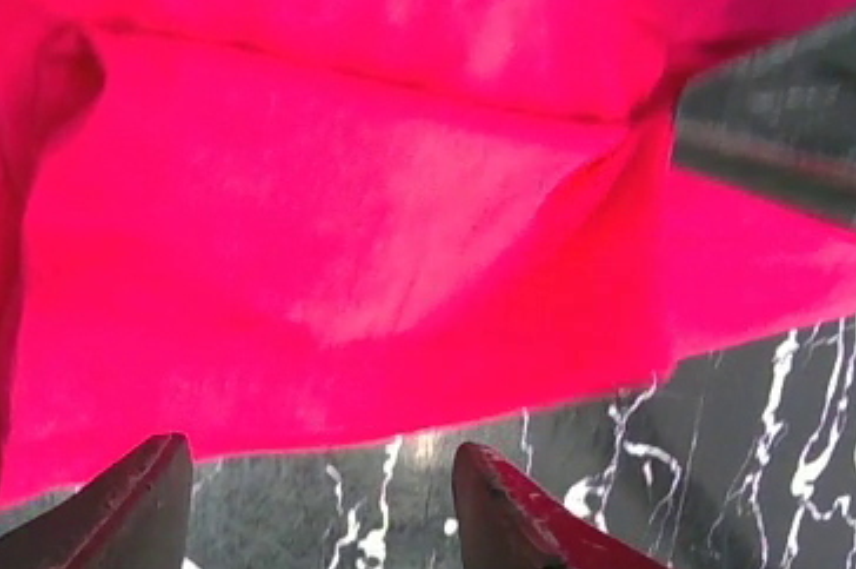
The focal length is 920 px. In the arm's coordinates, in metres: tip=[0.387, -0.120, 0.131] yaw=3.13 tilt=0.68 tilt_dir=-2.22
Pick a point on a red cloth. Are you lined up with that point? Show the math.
Red cloth: at (321, 50)
Going straight down, the gripper lands at: (157, 301)
Gap right in the image ~ 0.049 m
Gap up in the image ~ 0.061 m
Image right, in the arm's axes = (cos(yaw), sin(yaw)) = (cos(3.13), sin(3.13)) = (-1.000, 0.012)
Image up, in the arm's axes = (-sin(yaw), cos(yaw)) = (-0.012, -1.000)
Move = gap right * image right + gap up * image up = 0.049 * (-1.000, 0.012) + 0.061 * (-0.012, -1.000) = (-0.050, -0.060) m
New position = tip + move = (0.387, -0.120) + (-0.050, -0.060) = (0.337, -0.180) m
Length of the move = sqrt((-0.050)**2 + (-0.060)**2) = 0.078 m
Lined up (within 0.02 m)? 0.078 >= 0.02, so no
